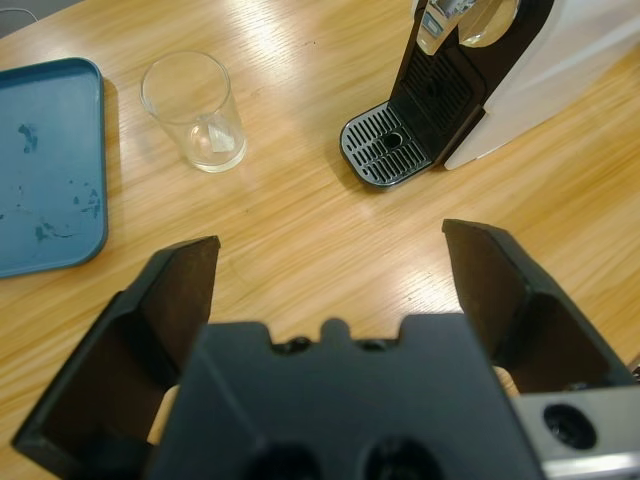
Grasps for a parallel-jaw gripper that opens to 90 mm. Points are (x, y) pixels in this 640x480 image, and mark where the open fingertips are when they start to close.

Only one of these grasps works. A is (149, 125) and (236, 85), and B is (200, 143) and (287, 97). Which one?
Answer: A

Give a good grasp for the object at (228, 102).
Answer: [[146, 124], [240, 85]]

